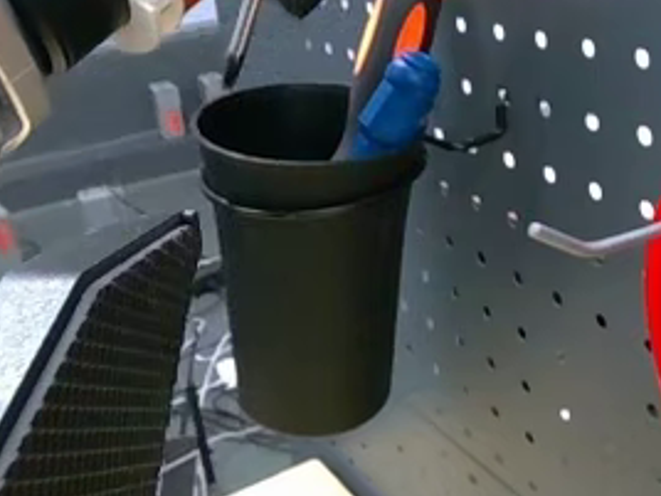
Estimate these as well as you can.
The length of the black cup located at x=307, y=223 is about 5 inches.
